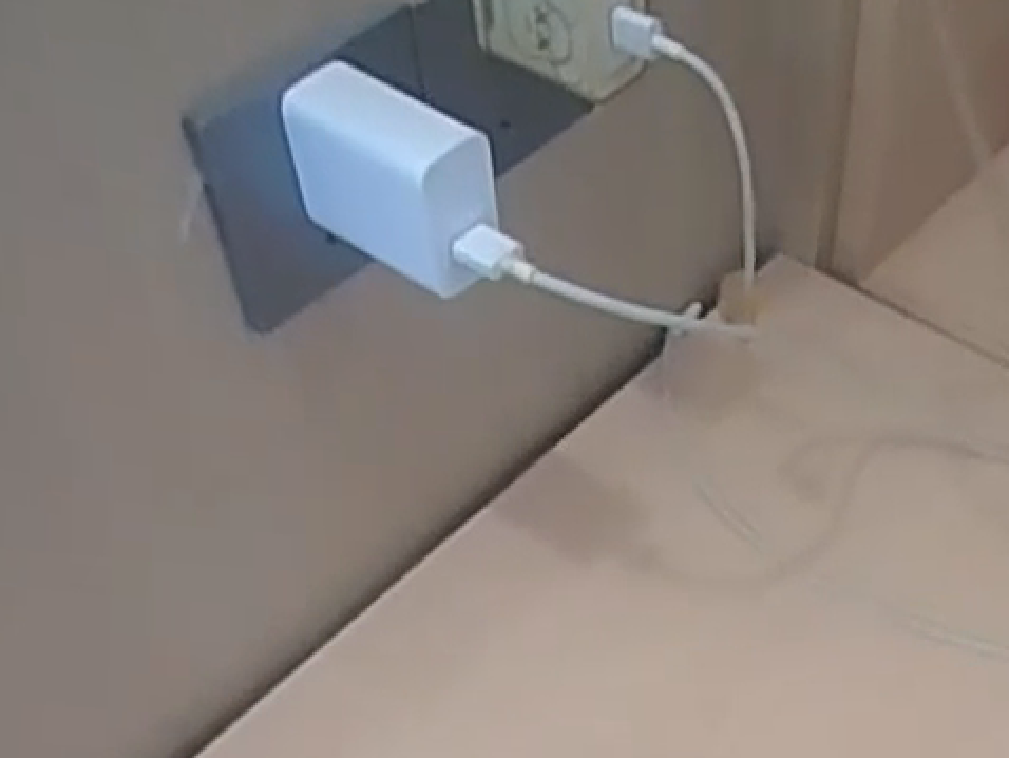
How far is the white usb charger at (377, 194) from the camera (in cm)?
43.5
